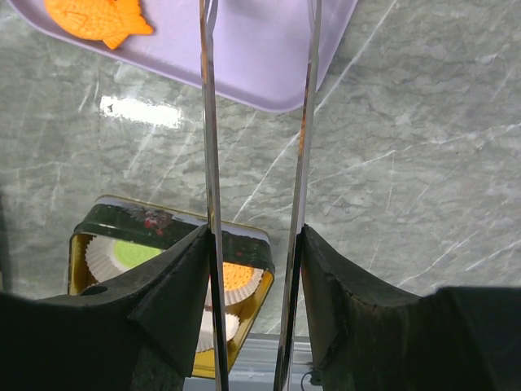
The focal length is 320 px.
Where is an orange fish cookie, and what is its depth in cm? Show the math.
Location: (107, 20)
Edge pixels: (59, 24), (147, 24)
Span in pixels = 147 - 59 = 88 px
True span ≈ 5.4 cm
Depth = focal length · true span / span in pixels = 320 · 5.4 / 88 = 19.6 cm
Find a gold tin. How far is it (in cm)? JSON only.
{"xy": [116, 217], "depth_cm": 26.7}
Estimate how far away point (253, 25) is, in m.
0.229
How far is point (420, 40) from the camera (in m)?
0.246
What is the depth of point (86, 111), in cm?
25.1
